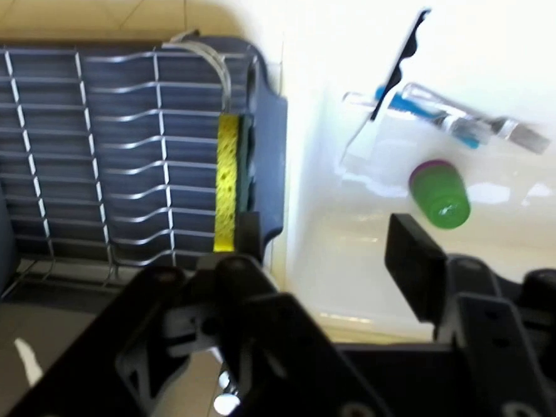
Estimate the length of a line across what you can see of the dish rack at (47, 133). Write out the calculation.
True span ≈ 31.3 cm
Opposite edges: (63, 38), (105, 286)
Span in the image = √((105 − 63)² + (286 − 38)²) = 252 px
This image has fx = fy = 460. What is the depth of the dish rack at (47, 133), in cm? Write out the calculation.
Distance from the camera = focal length × true span ÷ span in the image = 460 × 31.3 ÷ 252 = 57.1 cm
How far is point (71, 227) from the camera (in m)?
0.600
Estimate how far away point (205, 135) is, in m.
0.507
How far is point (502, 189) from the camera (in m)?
0.708
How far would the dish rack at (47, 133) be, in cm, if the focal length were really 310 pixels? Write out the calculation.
Distance from the camera = focal length × true span ÷ span in the image = 310 × 31.3 ÷ 252 = 38.5 cm
